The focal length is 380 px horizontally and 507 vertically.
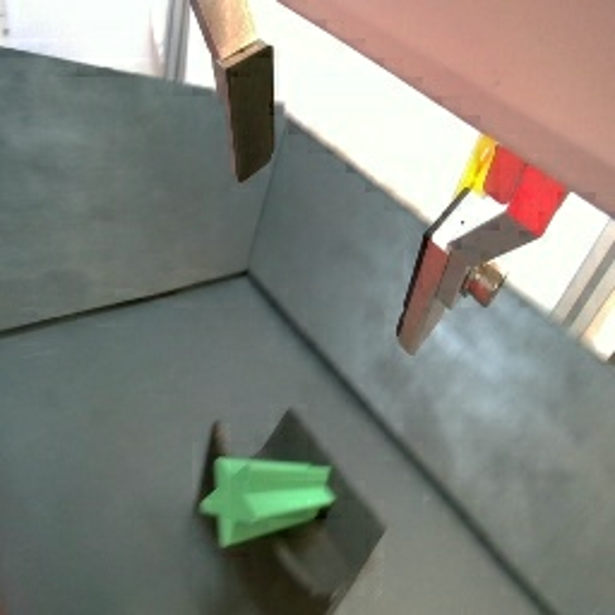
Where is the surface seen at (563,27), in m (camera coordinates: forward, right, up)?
(0.054, 0.038, 0.031)

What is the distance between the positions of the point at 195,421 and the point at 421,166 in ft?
1.493

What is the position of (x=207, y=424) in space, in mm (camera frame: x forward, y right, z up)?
(370, -91, -84)

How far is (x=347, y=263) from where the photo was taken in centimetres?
52.6

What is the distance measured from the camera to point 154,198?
0.465m

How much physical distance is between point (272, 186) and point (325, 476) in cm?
38.1

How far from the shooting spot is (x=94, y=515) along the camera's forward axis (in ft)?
0.917

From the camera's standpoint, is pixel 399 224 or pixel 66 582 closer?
pixel 66 582

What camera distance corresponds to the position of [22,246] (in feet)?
1.192

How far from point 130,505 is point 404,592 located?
23.6 centimetres

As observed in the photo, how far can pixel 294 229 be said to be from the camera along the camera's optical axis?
566mm

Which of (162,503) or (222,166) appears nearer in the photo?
(162,503)

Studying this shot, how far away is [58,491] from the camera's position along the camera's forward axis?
0.282 meters

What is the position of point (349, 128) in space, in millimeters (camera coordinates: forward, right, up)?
(652, 86, 237)

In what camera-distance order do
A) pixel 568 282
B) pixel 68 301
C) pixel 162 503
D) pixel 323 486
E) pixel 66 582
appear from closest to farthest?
1. pixel 66 582
2. pixel 162 503
3. pixel 323 486
4. pixel 68 301
5. pixel 568 282

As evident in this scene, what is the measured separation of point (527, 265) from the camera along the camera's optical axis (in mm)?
532

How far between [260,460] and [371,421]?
157 millimetres

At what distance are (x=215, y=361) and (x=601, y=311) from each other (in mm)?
474

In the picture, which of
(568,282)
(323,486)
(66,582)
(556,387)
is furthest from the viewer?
(568,282)

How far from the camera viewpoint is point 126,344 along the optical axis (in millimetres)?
399

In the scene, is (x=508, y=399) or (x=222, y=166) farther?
(x=222, y=166)

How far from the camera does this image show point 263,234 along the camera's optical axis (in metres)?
0.577

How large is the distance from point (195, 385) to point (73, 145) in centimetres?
23.5
